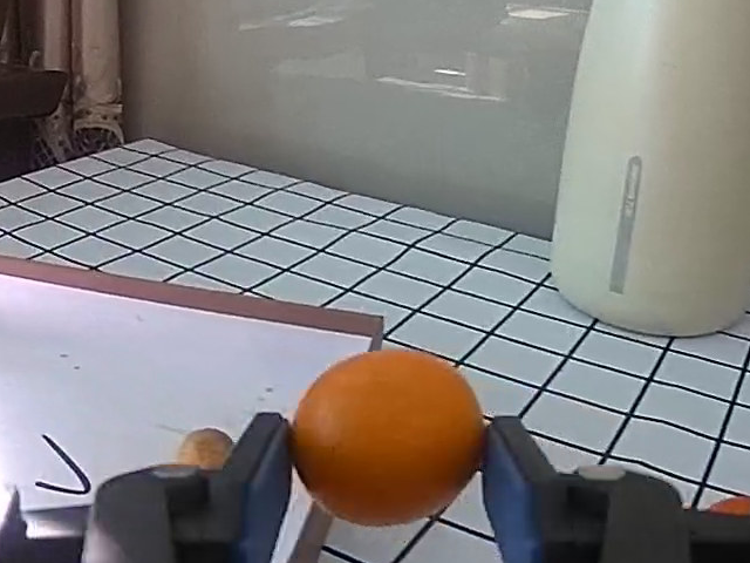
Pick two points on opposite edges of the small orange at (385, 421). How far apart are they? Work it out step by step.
True size ≈ 2.7 cm
Edges: (375, 352), (400, 522)
Size in the image = √((400 − 375)² + (522 − 352)²) = 172 px
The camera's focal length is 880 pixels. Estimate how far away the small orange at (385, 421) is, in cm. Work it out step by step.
Distance = focal length × true size / size in the image = 880 × 2.7 / 172 = 13.8 cm
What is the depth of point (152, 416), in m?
0.381
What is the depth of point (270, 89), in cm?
75.7
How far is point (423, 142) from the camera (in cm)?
69.1
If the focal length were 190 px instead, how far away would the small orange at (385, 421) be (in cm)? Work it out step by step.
Distance = focal length × true size / size in the image = 190 × 2.7 / 172 = 3.0 cm
